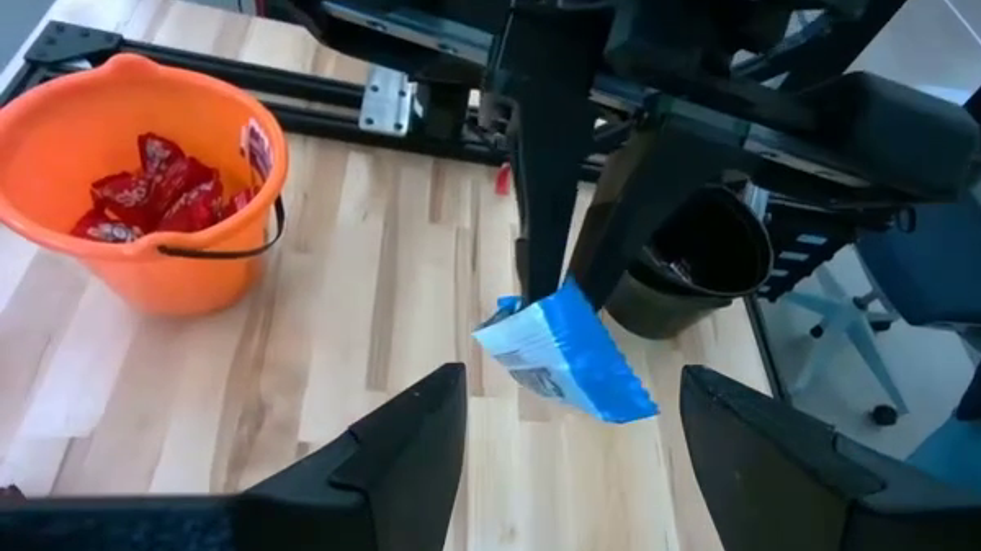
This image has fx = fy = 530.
**Question:** Tell me how far the end effector's fingertips are from the orange bucket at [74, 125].
(A) 741 millimeters (B) 432 millimeters
**Answer:** B

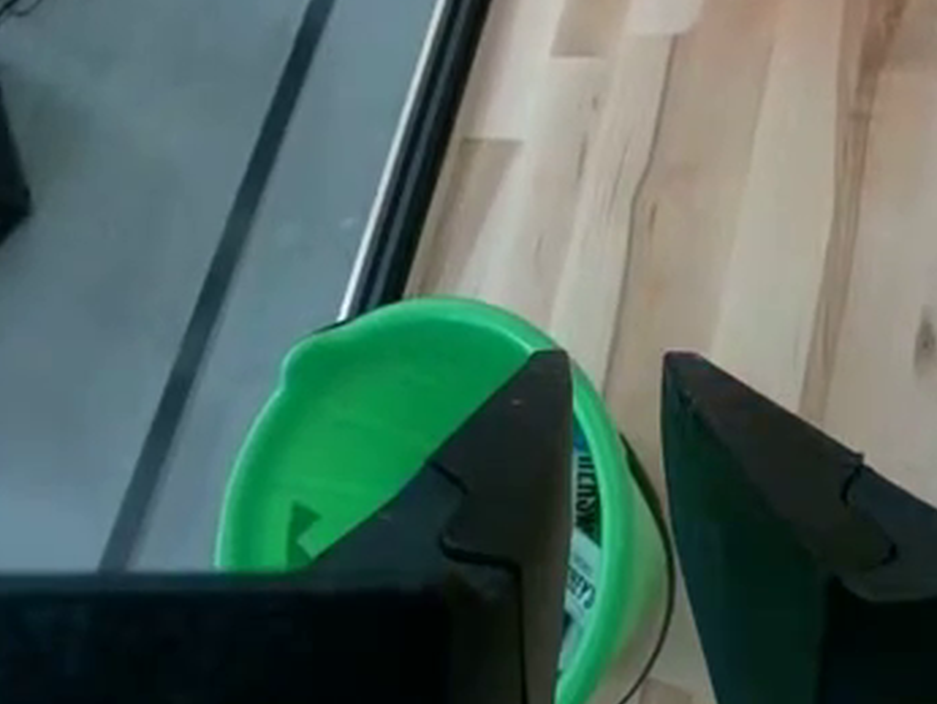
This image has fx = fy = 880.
**Question:** Tell me how far the end effector's fingertips are from the green bucket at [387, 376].
(A) 415 millimeters (B) 252 millimeters
**Answer:** B

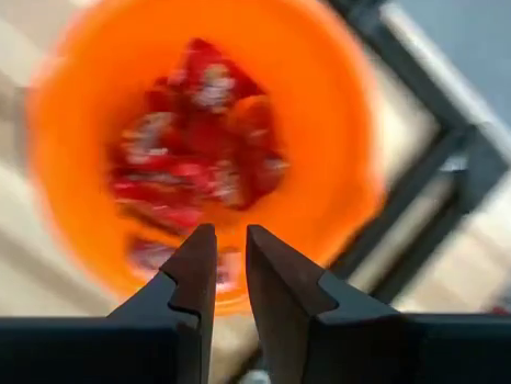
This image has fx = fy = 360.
**Question:** Tell me how far the end effector's fingertips are from the round orange plastic bucket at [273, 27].
(A) 125 millimeters (B) 43 millimeters (C) 74 millimeters (D) 211 millimeters
**Answer:** A

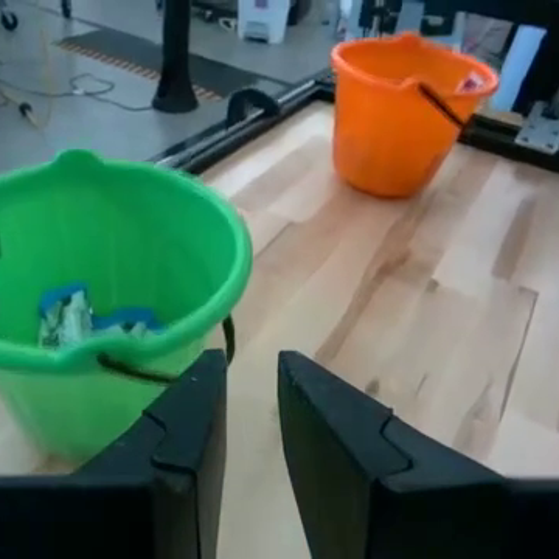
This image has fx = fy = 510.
**Question:** Tell me how far the end effector's fingertips are from the green bucket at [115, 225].
(A) 116 millimeters (B) 225 millimeters
**Answer:** B

